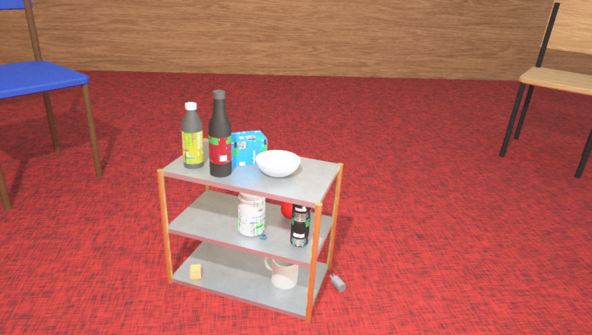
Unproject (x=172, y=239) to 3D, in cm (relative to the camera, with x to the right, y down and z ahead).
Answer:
(-44.9, 26.1, 153.1)

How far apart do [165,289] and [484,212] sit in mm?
1350

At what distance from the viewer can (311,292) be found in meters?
1.160

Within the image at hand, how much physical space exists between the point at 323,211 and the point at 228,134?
775mm

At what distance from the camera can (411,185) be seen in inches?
79.56

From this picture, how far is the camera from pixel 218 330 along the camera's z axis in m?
1.165

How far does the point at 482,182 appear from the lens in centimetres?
210.0

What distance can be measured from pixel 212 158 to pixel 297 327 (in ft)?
1.748

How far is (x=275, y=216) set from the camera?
133.0 centimetres

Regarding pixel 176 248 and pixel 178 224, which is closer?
pixel 178 224

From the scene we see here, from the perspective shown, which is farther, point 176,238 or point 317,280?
point 176,238

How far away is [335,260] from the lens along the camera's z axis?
1473 mm

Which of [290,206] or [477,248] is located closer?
[290,206]

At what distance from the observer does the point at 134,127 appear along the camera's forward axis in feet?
8.190

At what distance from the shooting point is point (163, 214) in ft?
3.974

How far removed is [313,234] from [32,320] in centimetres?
81.6

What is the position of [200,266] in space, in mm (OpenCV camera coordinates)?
(-302, 313, 1332)
